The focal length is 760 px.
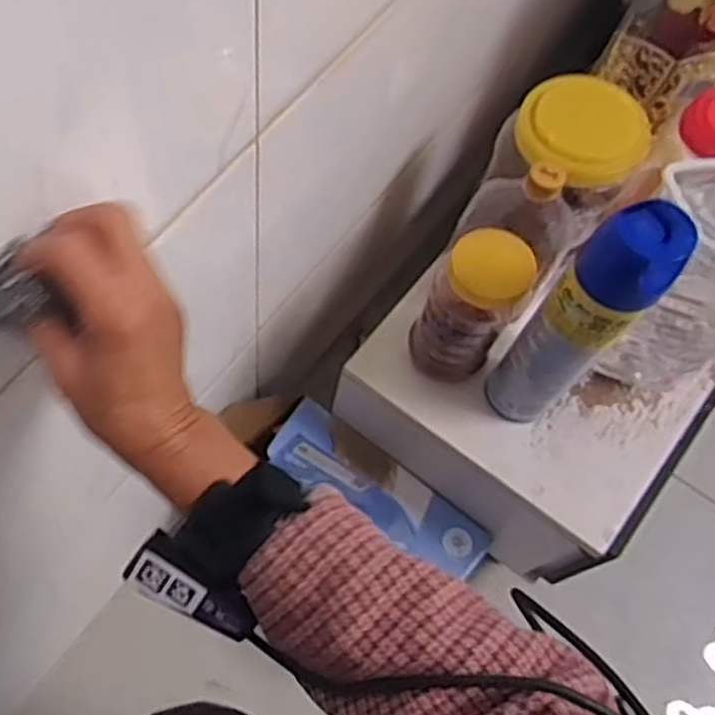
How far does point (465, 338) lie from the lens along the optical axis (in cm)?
73.8

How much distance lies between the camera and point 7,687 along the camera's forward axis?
2.845 ft

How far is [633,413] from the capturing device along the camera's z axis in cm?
83.6

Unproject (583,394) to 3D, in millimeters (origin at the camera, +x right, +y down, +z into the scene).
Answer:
(221, 38, 834)

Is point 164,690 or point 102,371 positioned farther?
point 164,690

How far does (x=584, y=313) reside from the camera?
62.3 centimetres

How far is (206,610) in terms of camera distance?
37.4cm

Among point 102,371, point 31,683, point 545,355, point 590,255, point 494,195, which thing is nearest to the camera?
point 102,371

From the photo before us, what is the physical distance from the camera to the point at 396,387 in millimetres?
810

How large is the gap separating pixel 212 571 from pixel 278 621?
43mm

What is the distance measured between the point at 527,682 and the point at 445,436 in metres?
0.466

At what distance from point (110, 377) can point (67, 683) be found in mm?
735

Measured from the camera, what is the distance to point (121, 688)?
919 millimetres

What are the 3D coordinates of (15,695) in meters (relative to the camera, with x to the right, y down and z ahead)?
(-0.422, 0.421, 0.868)

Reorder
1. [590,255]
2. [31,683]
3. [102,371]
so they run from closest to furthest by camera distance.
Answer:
[102,371]
[590,255]
[31,683]

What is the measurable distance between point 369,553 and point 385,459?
21.82 inches

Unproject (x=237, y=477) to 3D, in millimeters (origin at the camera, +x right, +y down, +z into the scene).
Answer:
(-59, 58, 360)

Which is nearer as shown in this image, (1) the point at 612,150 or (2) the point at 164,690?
(1) the point at 612,150

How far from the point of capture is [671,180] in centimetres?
65.1

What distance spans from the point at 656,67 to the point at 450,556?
0.562 metres

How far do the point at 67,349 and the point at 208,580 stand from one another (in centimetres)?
13.6

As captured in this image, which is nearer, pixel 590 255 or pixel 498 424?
pixel 590 255

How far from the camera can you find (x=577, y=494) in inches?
30.41
